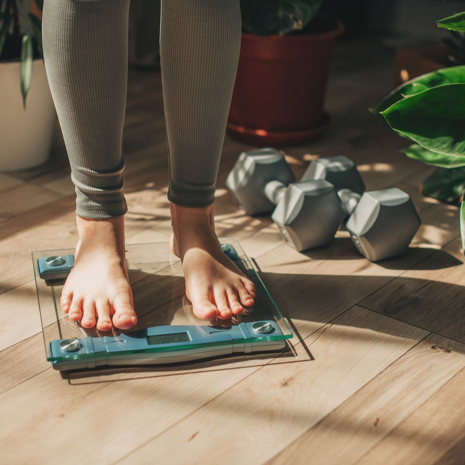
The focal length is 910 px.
### Tell me the distance from the viewpoint to the dumbbell at (291, 201). Give it in m. Format: JSON
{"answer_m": 1.203}

### Can I get the width of the gray dumbbell at (370, 210)? Give it in m. Format: JSON
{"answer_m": 0.084}

### the terracotta plant pot at (283, 85), width
Give it in m. Format: JSON
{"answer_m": 0.260}

### Where along the depth axis is the bathroom scale at (155, 315), counting from the camera? Give it in m. Format: JSON
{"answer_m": 1.050}

### Tell me the distance from the viewpoint to the gray dumbbell at (370, 210). Give it in m. Format: JSON
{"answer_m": 1.174}

